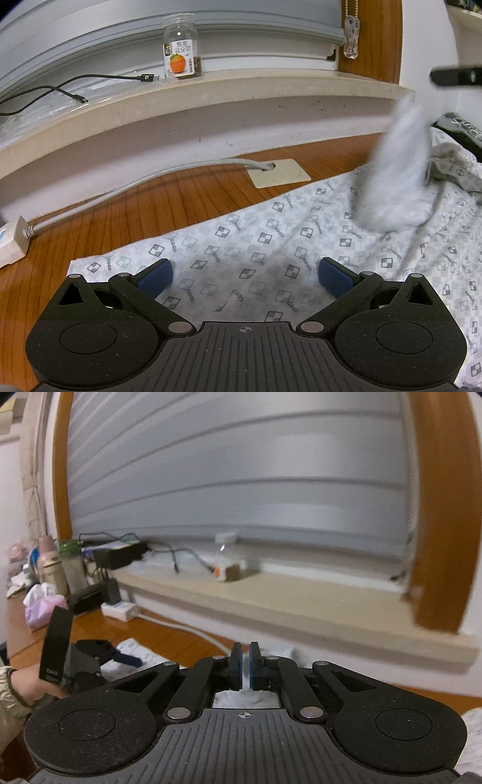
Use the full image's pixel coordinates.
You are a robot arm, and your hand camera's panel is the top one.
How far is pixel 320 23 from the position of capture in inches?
11.23

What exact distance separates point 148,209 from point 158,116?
0.347 ft

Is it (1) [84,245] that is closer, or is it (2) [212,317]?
(2) [212,317]

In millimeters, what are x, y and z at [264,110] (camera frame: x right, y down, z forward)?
(25, -128, 281)

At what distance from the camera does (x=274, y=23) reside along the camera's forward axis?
261 mm

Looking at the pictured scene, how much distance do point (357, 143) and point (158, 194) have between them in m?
0.323

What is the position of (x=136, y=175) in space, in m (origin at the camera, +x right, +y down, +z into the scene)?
(-0.136, -0.038, 0.254)

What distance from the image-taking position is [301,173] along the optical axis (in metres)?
0.267

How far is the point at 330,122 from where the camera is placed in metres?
0.337

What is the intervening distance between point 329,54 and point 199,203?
394 mm

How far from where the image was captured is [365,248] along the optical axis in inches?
6.40

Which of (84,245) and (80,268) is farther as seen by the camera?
(84,245)

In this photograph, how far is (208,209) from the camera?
218 millimetres

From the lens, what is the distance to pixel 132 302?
7.1cm

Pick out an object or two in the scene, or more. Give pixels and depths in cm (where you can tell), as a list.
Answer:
- glass jar (180, 48)
- light grey garment (395, 169)
- checker-patterned sheet (241, 249): 16.6 cm
- mottled grey garment (452, 169)
- wooden table (120, 211): 21.7 cm
- power strip (9, 244)

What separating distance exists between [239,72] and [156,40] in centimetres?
12.6

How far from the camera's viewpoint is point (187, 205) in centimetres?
22.3

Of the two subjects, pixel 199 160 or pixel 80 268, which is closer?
pixel 80 268
